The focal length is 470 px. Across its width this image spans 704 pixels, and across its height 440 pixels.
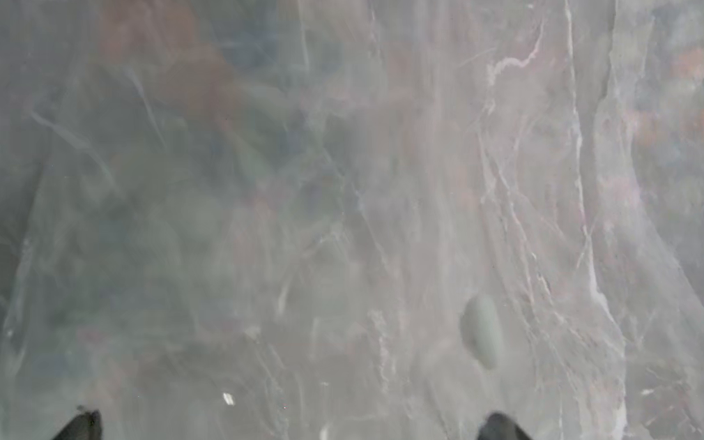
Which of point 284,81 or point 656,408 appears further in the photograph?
point 656,408

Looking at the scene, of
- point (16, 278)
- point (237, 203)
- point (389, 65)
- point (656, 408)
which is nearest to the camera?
point (16, 278)

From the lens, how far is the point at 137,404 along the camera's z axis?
124 millimetres

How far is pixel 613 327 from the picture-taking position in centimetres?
24.8

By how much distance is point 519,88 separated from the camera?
0.20 m

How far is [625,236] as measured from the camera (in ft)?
0.82

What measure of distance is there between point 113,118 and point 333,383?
0.336 feet

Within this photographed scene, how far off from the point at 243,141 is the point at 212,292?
4.2 centimetres

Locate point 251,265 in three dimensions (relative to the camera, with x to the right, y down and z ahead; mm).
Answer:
(-31, 12, 139)

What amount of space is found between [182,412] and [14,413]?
4.1 cm

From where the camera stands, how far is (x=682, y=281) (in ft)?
0.93

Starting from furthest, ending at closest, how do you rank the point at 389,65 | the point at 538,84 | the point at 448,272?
the point at 538,84, the point at 448,272, the point at 389,65

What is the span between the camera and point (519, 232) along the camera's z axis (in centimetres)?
20.5

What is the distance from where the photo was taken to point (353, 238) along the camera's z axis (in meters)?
0.16

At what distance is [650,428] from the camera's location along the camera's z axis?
273 millimetres

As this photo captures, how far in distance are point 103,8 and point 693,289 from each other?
324 millimetres

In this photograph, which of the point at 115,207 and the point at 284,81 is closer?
the point at 115,207

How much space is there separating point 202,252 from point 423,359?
0.09 meters

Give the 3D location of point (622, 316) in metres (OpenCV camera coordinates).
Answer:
(0.131, 0.043, 0.252)

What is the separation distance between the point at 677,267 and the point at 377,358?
203mm

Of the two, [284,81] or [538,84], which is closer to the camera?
[284,81]

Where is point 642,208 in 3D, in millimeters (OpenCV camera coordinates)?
(146, -7, 257)

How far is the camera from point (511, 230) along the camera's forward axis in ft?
0.66
